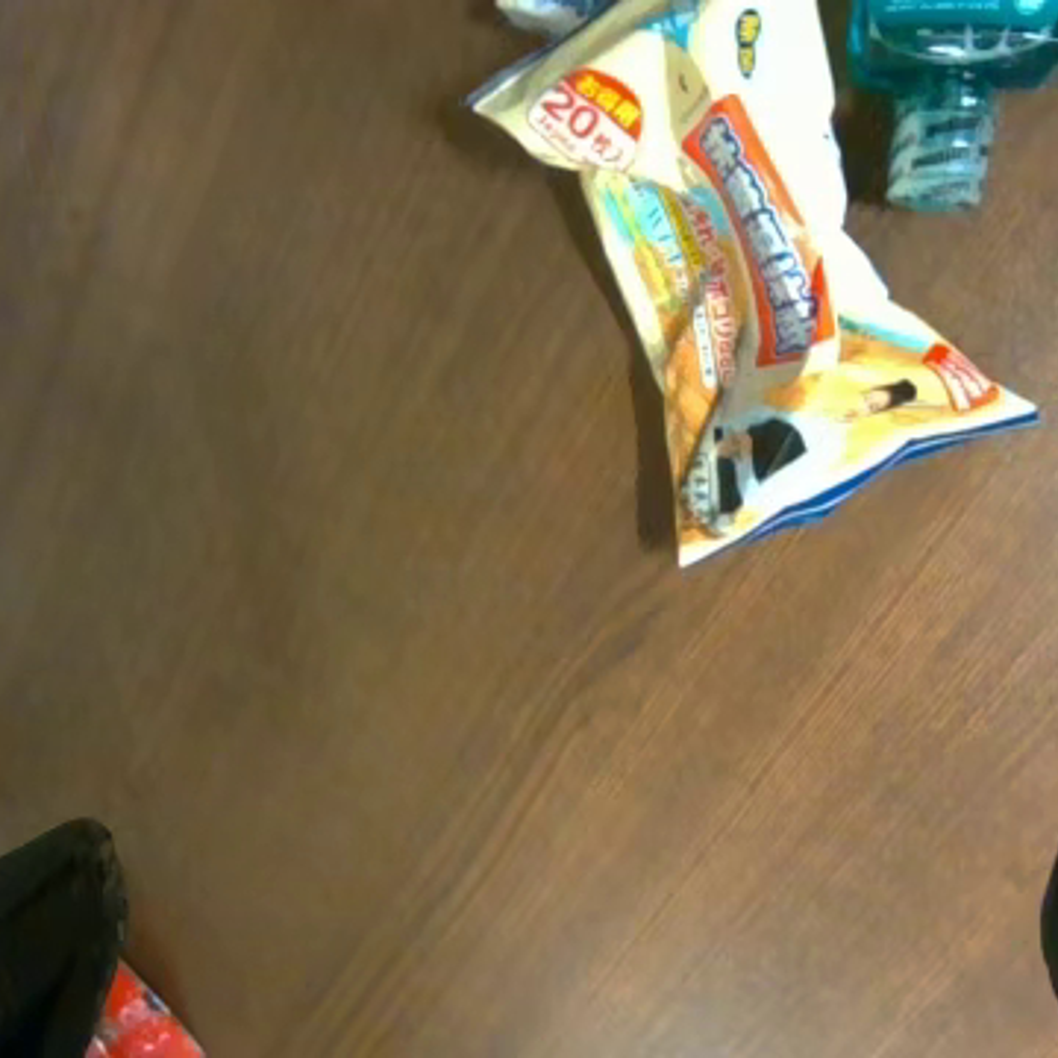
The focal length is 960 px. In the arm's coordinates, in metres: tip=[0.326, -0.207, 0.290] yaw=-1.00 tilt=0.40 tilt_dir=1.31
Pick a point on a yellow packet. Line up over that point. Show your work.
Yellow packet: pixel (677, 104)
Spot straight below the gripper: (781, 532)
Offset right in the picture ≈ -0.035 m
Offset up in the picture ≈ 0.140 m
Picture right, in the arm's axes = (cos(yaw), sin(yaw)) = (cos(-1.00), sin(-1.00)) = (0.540, -0.841)
Picture up, in the arm's axes = (-sin(yaw), cos(yaw)) = (0.841, 0.540)
Move = offset right × picture right + offset up × picture up = -0.035 × (0.540, -0.841) + 0.140 × (0.841, 0.540) = (0.099, 0.105) m
Goal = tip + move = (0.326, -0.207) + (0.099, 0.105) = (0.425, -0.102) m
Distance to move = √(0.099² + 0.105²) = 0.144 m
Lined up to begin with (within 0.02 m)? 0.144 ≥ 0.02, so no
